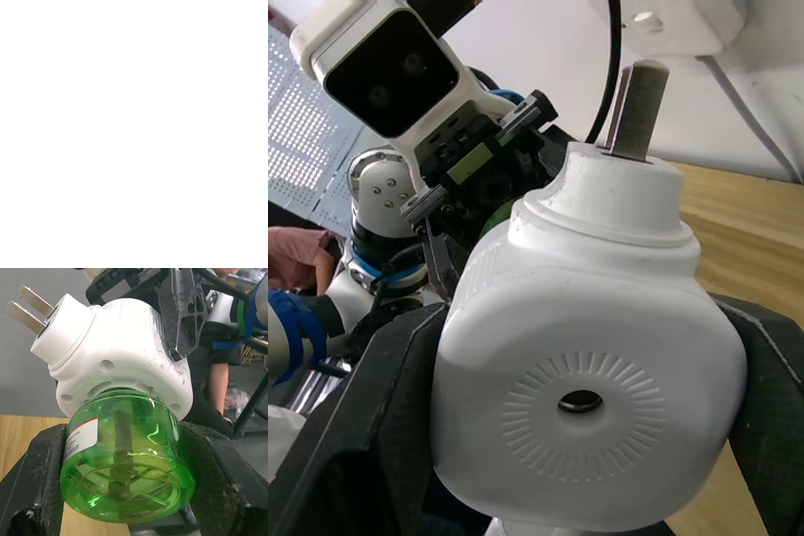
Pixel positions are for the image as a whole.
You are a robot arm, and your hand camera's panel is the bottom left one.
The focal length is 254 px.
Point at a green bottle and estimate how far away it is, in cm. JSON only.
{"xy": [122, 460], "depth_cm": 6.9}
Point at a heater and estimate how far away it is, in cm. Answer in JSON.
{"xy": [115, 352], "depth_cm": 9.0}
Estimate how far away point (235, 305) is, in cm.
27.2
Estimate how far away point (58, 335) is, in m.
0.093
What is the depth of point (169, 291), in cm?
10.8
